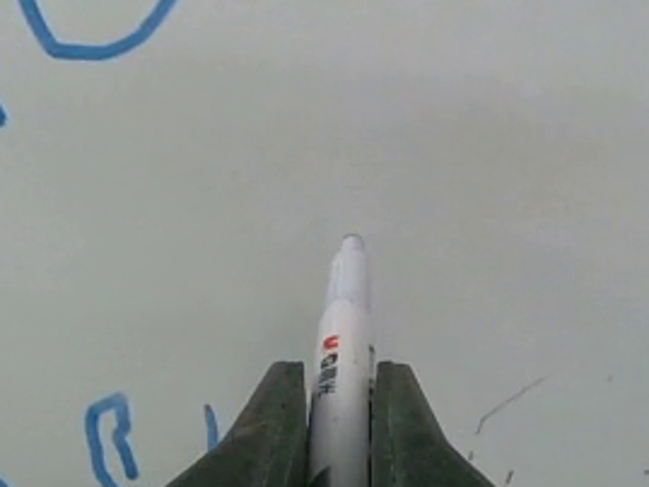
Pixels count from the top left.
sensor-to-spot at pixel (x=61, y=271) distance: 22.7 centimetres
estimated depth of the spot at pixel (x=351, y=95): 23.1 centimetres
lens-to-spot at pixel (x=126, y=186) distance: 22.5 centimetres
